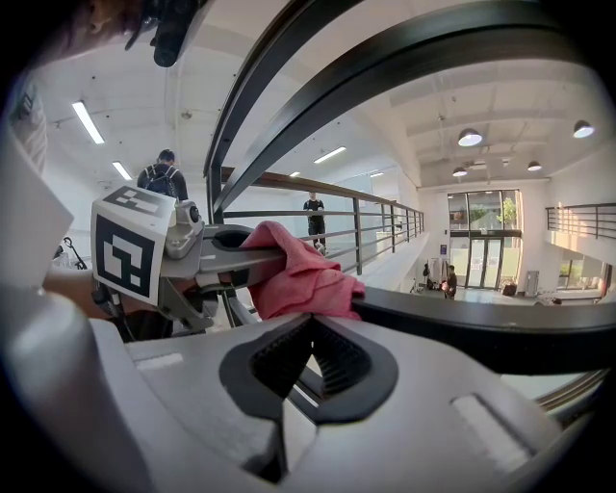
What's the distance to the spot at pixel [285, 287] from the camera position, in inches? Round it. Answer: I'd estimate 5in.
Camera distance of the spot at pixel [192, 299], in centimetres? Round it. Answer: 12cm.
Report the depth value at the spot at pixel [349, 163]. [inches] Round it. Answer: 171in.
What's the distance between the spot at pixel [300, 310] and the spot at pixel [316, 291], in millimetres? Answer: Somewhere around 21mm.
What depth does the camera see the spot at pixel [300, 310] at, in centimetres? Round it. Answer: 11cm.
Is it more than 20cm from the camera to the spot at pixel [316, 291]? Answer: no
